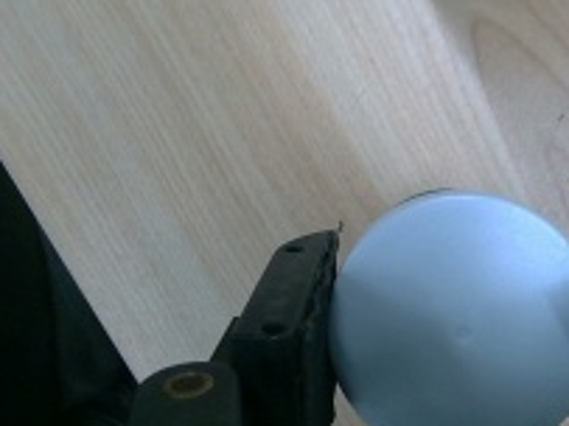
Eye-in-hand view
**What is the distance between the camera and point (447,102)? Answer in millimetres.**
roughly 161mm

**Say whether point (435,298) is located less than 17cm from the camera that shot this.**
yes

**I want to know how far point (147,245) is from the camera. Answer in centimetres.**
roughly 17.9cm

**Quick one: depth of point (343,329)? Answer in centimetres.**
roughly 8.6cm

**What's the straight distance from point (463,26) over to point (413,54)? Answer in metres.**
roughly 0.015m

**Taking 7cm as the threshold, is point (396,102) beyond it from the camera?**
yes

